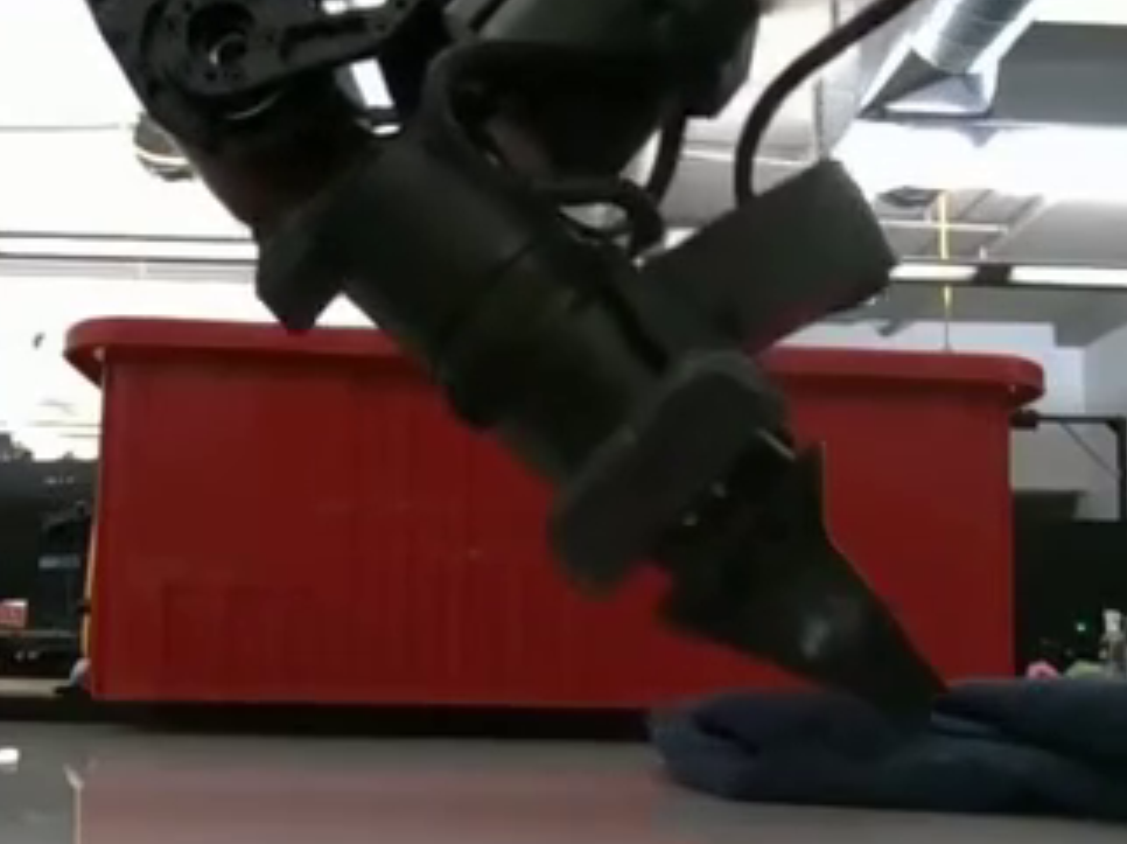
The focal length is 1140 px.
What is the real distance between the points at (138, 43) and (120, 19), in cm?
0.9
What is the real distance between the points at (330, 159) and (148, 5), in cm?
6.3
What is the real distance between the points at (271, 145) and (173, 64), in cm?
3.2
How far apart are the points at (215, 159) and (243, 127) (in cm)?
1.6
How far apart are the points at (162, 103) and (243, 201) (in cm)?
4.5
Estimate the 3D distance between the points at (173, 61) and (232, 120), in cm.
2.1
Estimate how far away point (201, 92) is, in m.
0.31
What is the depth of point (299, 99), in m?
0.31
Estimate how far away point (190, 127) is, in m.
0.31
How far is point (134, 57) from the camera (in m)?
0.31
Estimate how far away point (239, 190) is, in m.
0.34
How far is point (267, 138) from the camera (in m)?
0.31
